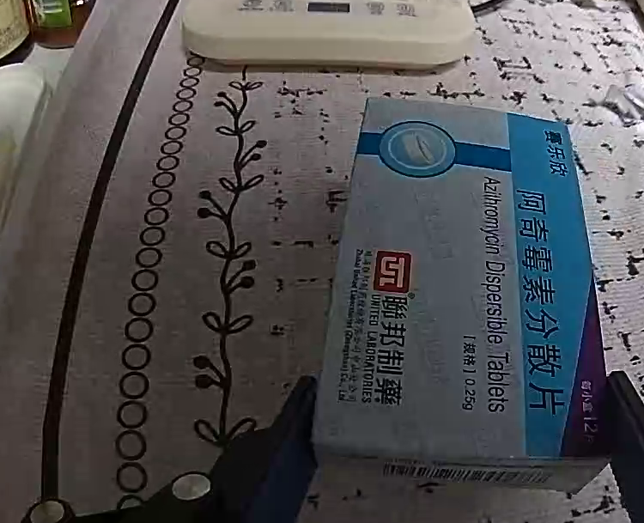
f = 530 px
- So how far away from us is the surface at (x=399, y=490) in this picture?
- 6.1 in
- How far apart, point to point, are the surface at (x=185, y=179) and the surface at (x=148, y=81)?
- 3.5 in
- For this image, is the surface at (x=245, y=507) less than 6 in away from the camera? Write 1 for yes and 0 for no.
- 1
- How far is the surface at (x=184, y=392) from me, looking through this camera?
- 6.9 in
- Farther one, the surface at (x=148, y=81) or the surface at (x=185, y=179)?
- The surface at (x=148, y=81)
